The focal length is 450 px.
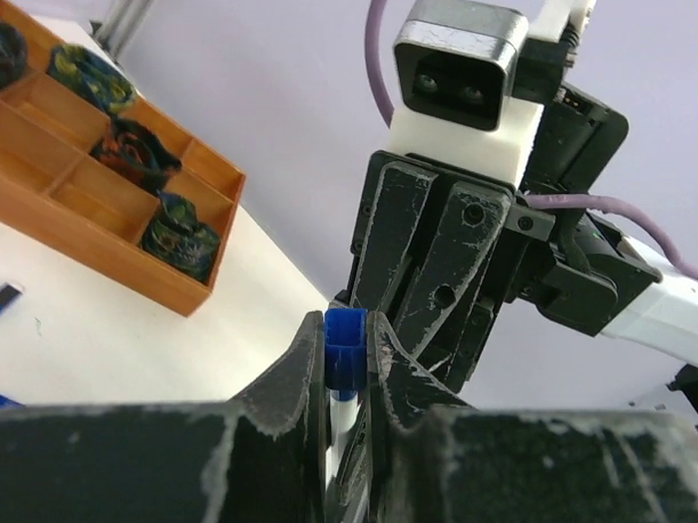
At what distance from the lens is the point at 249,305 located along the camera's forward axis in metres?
0.575

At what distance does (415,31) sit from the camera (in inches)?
5.95

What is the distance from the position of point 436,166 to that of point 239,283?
0.448 m

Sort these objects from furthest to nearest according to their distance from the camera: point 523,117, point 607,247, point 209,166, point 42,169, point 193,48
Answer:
1. point 193,48
2. point 209,166
3. point 42,169
4. point 607,247
5. point 523,117

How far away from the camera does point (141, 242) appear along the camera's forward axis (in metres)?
0.447

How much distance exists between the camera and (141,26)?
2.351 feet

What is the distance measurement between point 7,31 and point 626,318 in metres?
0.605

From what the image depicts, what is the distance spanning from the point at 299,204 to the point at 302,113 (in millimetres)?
146

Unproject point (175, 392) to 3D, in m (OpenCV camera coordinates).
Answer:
(-0.166, 0.125, 0.425)

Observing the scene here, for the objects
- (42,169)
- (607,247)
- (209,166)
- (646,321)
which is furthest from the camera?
(209,166)

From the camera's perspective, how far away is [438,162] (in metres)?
0.180

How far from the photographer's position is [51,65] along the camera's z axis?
0.483 m

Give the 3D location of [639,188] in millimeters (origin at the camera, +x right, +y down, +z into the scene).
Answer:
(397, -99, 600)

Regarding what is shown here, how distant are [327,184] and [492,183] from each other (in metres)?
0.563

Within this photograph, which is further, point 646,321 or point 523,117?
point 646,321

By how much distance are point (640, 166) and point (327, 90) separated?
17.76 inches

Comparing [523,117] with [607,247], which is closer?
[523,117]

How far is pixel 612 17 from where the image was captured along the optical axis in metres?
0.543

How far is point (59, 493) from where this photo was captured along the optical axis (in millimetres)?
30

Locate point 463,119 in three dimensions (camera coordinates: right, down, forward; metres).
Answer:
(0.044, -0.055, 0.170)

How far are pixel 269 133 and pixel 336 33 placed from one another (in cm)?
18.3

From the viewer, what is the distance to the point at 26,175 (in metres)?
0.442

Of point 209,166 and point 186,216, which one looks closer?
point 186,216
